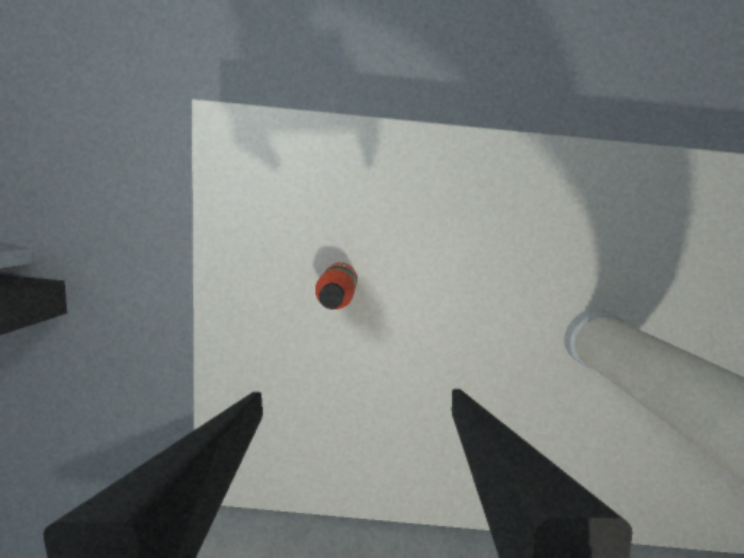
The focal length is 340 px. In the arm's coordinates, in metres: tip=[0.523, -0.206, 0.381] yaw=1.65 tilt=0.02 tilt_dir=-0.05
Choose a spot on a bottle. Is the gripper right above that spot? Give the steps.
Bottle: pixel (336, 286)
Going straight down, the gripper lands at: (370, 268)
Error right in the picture ≈ -0.038 m
Error up in the picture ≈ -0.003 m
Picture right, in the arm's axes = (cos(yaw), sin(yaw)) = (cos(1.65), sin(1.65)) = (-0.079, 0.997)
Picture up, in the arm's axes = (-sin(yaw), cos(yaw)) = (-0.997, -0.079)
Move = error right × picture right + error up × picture up = -0.038 × (-0.079, 0.997) + (-0.003) × (-0.997, -0.079) = (0.006, -0.038) m
Goal = tip + move = (0.523, -0.206) + (0.006, -0.038) = (0.529, -0.244) m
Distance to move = √(0.006² + (-0.038)²) = 0.038 m
Lined up (within 0.02 m)? 0.038 ≥ 0.02, so no
